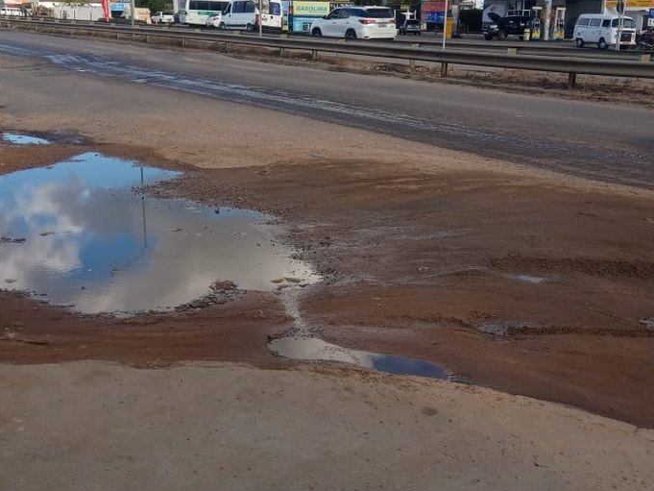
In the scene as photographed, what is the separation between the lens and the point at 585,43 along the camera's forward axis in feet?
170

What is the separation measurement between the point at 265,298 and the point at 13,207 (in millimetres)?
4694

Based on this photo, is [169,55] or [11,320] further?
[169,55]

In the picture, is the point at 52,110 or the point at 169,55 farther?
the point at 169,55

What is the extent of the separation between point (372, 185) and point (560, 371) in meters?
5.63

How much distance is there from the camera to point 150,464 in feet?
13.1

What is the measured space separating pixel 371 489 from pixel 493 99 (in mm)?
17512

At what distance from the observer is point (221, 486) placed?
3815mm

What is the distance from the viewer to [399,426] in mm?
4402

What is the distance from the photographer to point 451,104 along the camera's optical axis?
19.1 m

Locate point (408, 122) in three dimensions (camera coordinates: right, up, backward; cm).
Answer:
(159, 239, -1625)

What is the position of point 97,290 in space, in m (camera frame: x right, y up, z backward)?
(-1.92, -0.38, -7.00)

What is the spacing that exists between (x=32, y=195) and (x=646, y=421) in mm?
8305

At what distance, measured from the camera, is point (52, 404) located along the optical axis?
4.64 metres

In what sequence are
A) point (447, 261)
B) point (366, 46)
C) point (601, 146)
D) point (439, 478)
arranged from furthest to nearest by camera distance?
point (366, 46)
point (601, 146)
point (447, 261)
point (439, 478)

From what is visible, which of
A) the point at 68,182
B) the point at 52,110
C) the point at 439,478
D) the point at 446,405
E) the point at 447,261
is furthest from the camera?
the point at 52,110

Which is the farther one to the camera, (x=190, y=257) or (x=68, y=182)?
(x=68, y=182)

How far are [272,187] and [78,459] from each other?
22.5ft

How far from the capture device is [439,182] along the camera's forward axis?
34.8ft

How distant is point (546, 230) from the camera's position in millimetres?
8329

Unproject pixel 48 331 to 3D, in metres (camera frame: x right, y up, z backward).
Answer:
(-1.99, -0.62, -5.95)

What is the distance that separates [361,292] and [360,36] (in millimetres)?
40658

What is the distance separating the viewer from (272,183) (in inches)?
429
